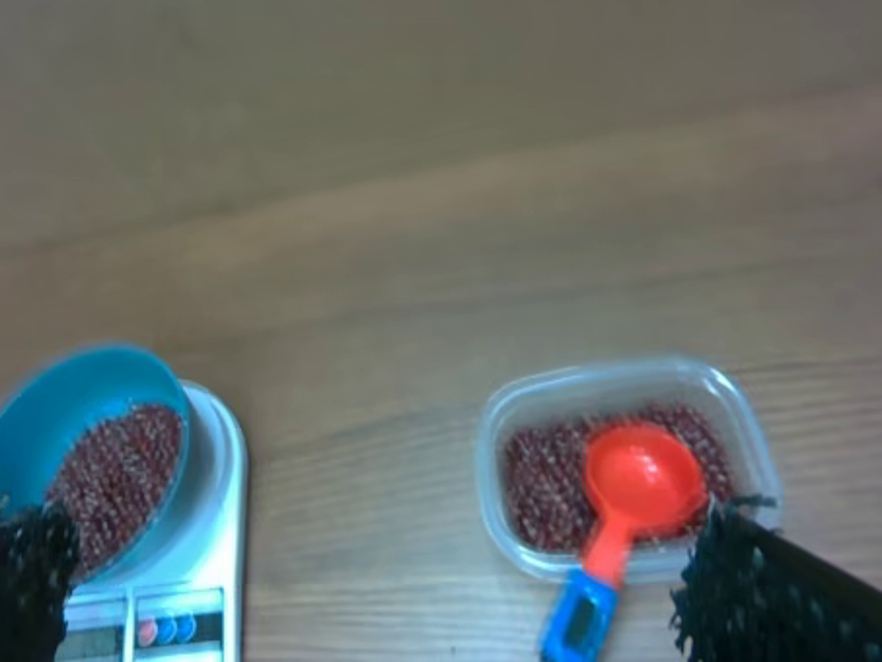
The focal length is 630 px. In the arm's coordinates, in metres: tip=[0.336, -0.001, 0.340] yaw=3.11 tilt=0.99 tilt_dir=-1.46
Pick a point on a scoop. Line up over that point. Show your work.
Scoop: pixel (639, 470)
Spot straight below the gripper: (518, 656)
Gap right in the image: about 0.086 m
Gap up in the image: about 0.100 m
Image right, in the arm's axes = (cos(yaw), sin(yaw)) = (cos(3.11), sin(3.11)) = (-1.000, 0.032)
Image up, in the arm's axes = (-sin(yaw), cos(yaw)) = (-0.032, -1.000)
Move = gap right * image right + gap up * image up = 0.086 * (-1.000, 0.032) + 0.100 * (-0.032, -1.000) = (-0.089, -0.097) m
New position = tip + move = (0.336, -0.001) + (-0.089, -0.097) = (0.247, -0.098) m
Length of the move = sqrt((-0.089)^2 + (-0.097)^2) = 0.132 m
Lined up to begin with (within 0.02 m)? 0.132 >= 0.02, so no
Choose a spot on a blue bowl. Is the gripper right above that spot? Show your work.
Blue bowl: pixel (86, 390)
Spot straight below the gripper: (518, 656)
Gap right in the image: about -0.302 m
Gap up in the image: about 0.177 m
Image right, in the arm's axes = (cos(yaw), sin(yaw)) = (cos(3.11), sin(3.11)) = (-1.000, 0.032)
Image up, in the arm's axes = (-sin(yaw), cos(yaw)) = (-0.032, -1.000)
Move = gap right * image right + gap up * image up = -0.302 * (-1.000, 0.032) + 0.177 * (-0.032, -1.000) = (0.296, -0.187) m
New position = tip + move = (0.336, -0.001) + (0.296, -0.187) = (0.632, -0.188) m
Length of the move = sqrt(0.296^2 + (-0.187)^2) = 0.350 m
Lined up (within 0.02 m)? 0.350 >= 0.02, so no
